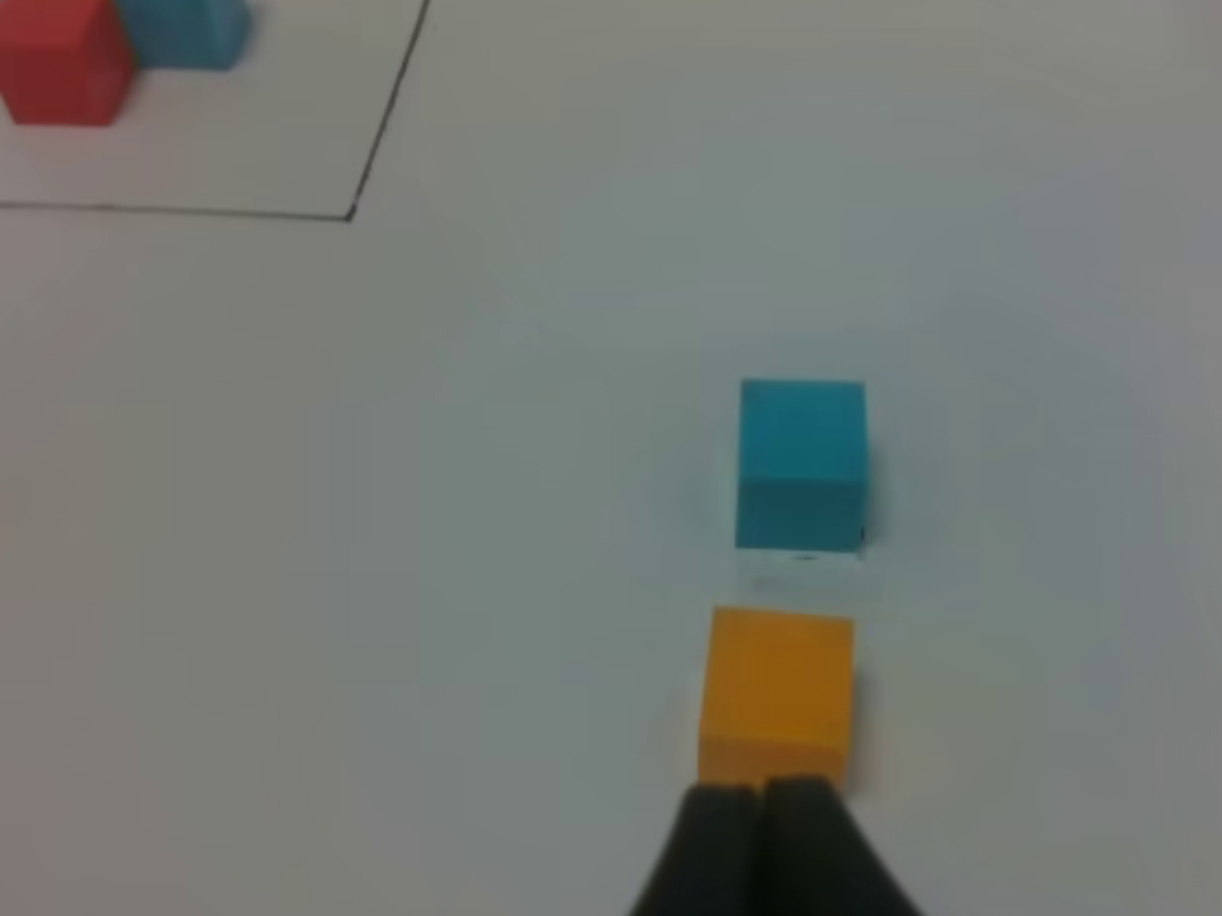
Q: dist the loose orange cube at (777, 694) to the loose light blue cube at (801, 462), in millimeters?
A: Around 80 millimeters, point to point.
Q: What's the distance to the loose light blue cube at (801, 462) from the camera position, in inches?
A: 16.0 inches, roughly.
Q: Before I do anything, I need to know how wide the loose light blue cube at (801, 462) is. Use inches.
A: About 1.6 inches across.
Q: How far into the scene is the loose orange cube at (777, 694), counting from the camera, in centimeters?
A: Maybe 36.1 centimeters.
